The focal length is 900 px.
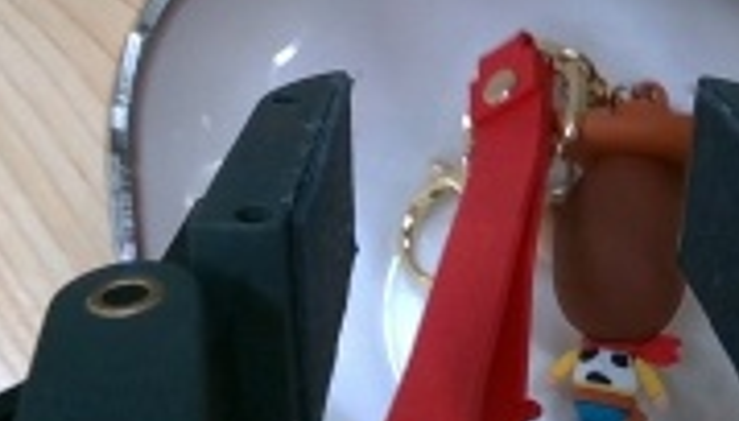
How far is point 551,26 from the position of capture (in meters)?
0.18

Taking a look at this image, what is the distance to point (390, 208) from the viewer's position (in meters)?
0.19

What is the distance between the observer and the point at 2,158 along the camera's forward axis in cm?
24.5

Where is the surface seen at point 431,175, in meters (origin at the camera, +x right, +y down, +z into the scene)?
(0.013, -0.008, 0.188)

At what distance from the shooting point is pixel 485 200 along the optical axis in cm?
15.3

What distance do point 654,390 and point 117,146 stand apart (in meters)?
0.10

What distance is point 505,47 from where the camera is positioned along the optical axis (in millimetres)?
177

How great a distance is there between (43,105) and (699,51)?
0.568 ft

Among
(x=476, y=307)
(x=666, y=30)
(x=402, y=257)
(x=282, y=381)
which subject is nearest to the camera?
(x=282, y=381)

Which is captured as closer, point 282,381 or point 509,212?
point 282,381

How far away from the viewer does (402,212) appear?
0.19 metres

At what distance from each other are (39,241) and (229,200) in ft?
0.55

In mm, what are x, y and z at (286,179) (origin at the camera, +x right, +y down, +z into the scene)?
(-7, -3, 83)

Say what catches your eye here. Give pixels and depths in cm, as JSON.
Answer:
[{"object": "silver-rimmed white bowl", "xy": [134, 96], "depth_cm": 14.0}, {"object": "red strap", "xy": [464, 414], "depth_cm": 12.4}]

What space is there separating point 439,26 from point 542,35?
0.069 ft

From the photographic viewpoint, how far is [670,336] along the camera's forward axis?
15.8cm

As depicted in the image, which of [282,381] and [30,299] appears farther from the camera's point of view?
[30,299]

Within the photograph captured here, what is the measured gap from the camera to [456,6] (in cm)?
17.6
